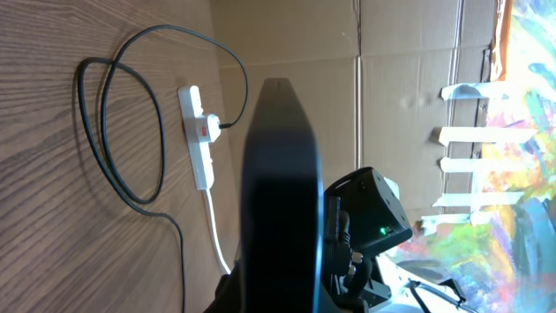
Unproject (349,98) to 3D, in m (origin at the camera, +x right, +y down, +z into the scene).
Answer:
(0.230, -0.189, 0.929)

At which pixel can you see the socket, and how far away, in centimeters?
(199,143), 55.7 centimeters

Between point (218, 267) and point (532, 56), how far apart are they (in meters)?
1.132

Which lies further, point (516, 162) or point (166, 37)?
point (516, 162)

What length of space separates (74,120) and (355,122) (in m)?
0.827

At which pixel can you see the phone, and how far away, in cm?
(280,201), 5.3 cm

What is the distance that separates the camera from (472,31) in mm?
868

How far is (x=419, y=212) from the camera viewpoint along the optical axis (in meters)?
1.059

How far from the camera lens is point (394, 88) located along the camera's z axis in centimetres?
92.0

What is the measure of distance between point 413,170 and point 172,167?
84.4 centimetres

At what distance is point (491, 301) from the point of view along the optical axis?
3.888ft

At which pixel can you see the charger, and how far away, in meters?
(110,166), 0.299 meters

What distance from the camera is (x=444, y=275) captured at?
1.144 metres

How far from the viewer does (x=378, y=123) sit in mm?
955

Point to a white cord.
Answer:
(215,237)

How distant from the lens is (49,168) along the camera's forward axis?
0.226 m

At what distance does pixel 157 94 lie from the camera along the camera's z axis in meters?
0.437

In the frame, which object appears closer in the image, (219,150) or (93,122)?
(93,122)

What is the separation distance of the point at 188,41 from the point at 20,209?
501 millimetres

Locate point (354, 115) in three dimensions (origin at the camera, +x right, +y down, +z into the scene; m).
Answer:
(0.252, -0.137, 0.945)

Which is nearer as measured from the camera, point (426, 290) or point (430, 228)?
point (426, 290)
